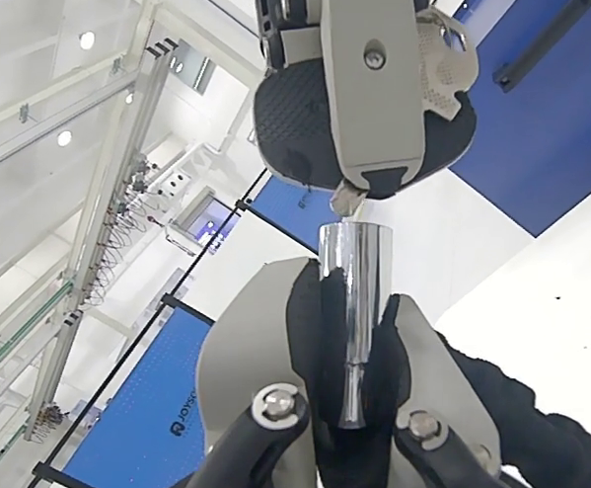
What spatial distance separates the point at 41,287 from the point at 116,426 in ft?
12.97

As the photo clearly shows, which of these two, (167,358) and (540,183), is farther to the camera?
(167,358)

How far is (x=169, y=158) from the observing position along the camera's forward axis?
6954 millimetres

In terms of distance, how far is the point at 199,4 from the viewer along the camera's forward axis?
5.00m

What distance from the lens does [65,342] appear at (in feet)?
19.97

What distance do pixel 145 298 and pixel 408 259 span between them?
4.10 m

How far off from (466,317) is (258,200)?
4429mm

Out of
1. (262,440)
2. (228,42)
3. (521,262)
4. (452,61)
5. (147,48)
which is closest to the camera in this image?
(262,440)

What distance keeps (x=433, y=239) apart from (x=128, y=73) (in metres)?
4.42

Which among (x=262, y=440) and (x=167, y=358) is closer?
(x=262, y=440)

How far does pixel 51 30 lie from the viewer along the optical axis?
504.2 cm

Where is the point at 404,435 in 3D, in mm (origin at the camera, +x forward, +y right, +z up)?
(85, 20, -36)

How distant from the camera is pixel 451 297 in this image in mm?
2104

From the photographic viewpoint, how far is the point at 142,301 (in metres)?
6.13

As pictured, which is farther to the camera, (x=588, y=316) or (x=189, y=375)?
(x=189, y=375)

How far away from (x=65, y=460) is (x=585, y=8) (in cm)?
325.6

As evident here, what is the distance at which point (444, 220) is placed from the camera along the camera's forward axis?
2.90 meters

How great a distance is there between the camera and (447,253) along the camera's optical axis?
8.161ft

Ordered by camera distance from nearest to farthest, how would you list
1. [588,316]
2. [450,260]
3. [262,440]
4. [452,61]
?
[262,440]
[452,61]
[588,316]
[450,260]

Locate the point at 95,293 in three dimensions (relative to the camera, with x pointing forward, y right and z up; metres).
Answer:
(6.313, -2.560, -0.649)

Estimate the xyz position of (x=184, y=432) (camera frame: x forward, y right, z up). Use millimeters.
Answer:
(3094, -745, -1242)

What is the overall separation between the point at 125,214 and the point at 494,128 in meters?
6.50

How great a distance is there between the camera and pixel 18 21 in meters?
4.63
